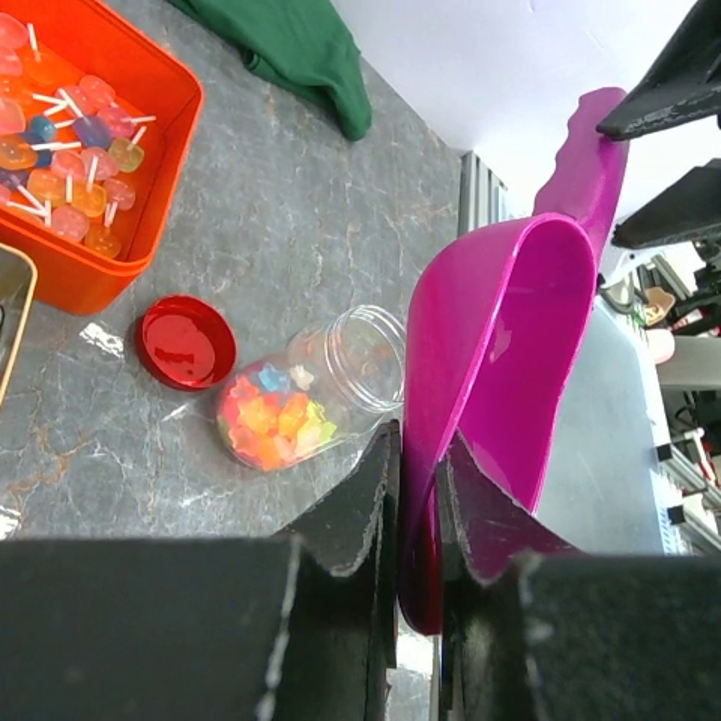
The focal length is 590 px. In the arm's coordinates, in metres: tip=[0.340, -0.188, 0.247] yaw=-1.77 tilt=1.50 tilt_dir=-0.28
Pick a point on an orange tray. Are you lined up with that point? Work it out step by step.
Orange tray: at (81, 30)
Going straight down, the gripper lands at: (83, 589)
Error right in the picture ≈ -0.113 m
Error up in the picture ≈ 0.323 m
Picture right, in the arm's axes = (cos(yaw), sin(yaw)) = (cos(-1.77), sin(-1.77)) = (-0.198, -0.980)
Picture up, in the arm's axes = (-sin(yaw), cos(yaw)) = (0.980, -0.198)
Move = error right × picture right + error up × picture up = -0.113 × (-0.198, -0.980) + 0.323 × (0.980, -0.198) = (0.339, 0.047) m
Target = tip + move = (0.340, -0.188) + (0.339, 0.047) = (0.679, -0.141) m
Length of the move = √(0.339² + 0.047²) = 0.342 m
Lined up (within 0.02 m)? 0.342 ≥ 0.02, so no
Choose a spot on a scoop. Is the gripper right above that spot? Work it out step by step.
Scoop: at (526, 299)
Going straight down, the gripper lands at: (83, 589)
Error right in the picture ≈ 0.033 m
Error up in the picture ≈ 0.056 m
Picture right, in the arm's axes = (cos(yaw), sin(yaw)) = (cos(-1.77), sin(-1.77)) = (-0.198, -0.980)
Picture up, in the arm's axes = (-sin(yaw), cos(yaw)) = (0.980, -0.198)
Move = error right × picture right + error up × picture up = 0.033 × (-0.198, -0.980) + 0.056 × (0.980, -0.198) = (0.048, -0.043) m
Target = tip + move = (0.340, -0.188) + (0.048, -0.043) = (0.388, -0.231) m
Length of the move = √(0.048² + (-0.043)²) = 0.064 m
Lined up (within 0.02 m)? 0.064 ≥ 0.02, so no
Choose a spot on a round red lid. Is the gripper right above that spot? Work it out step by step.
Round red lid: at (182, 337)
Going straight down, the gripper lands at: (83, 589)
Error right in the picture ≈ 0.014 m
Error up in the picture ≈ 0.163 m
Picture right, in the arm's axes = (cos(yaw), sin(yaw)) = (cos(-1.77), sin(-1.77)) = (-0.198, -0.980)
Picture up, in the arm's axes = (-sin(yaw), cos(yaw)) = (0.980, -0.198)
Move = error right × picture right + error up × picture up = 0.014 × (-0.198, -0.980) + 0.163 × (0.980, -0.198) = (0.157, -0.046) m
Target = tip + move = (0.340, -0.188) + (0.157, -0.046) = (0.497, -0.234) m
Length of the move = √(0.157² + (-0.046)²) = 0.164 m
Lined up (within 0.02 m)? 0.164 ≥ 0.02, so no
